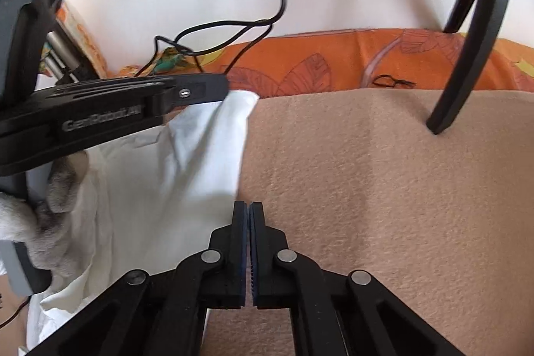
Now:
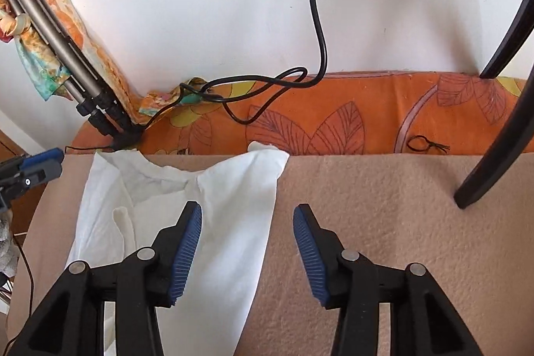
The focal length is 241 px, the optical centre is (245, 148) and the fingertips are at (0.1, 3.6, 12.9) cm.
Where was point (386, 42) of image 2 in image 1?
[348, 2]
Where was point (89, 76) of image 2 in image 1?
[68, 49]
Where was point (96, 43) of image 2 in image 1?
[77, 20]
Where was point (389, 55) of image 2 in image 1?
[353, 18]
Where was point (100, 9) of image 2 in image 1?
out of view
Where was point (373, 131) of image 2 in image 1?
[339, 75]
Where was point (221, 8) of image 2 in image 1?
out of view
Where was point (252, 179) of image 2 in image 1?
[222, 118]
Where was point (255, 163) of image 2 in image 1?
[225, 103]
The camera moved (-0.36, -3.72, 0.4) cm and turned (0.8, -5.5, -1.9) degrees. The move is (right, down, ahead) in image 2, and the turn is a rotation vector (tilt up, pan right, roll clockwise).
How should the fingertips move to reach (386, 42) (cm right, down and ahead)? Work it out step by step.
In image 1: (348, 2)
Lens distortion: too large to triangulate
Estimated depth ~ 15.4 cm
Right of the camera ~ 11.3 cm
Down from the camera ~ -8.5 cm
Offset = (right, down, depth) - fingertips = (11.3, -8.5, 15.4) - (0.1, 3.6, 12.9) = (11.2, -12.1, 2.5) cm
Is that point where the fingertips would close? no
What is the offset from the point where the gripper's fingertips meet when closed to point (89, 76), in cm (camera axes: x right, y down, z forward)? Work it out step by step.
In image 1: (68, 49)
Lens distortion: too large to triangulate
Estimated depth ~ 22.6 cm
Right of the camera ~ -18.1 cm
Down from the camera ~ -8.3 cm
Offset = (right, down, depth) - fingertips = (-18.1, -8.3, 22.6) - (0.1, 3.6, 12.9) = (-18.2, -11.9, 9.7) cm
Is that point where the fingertips would close? no
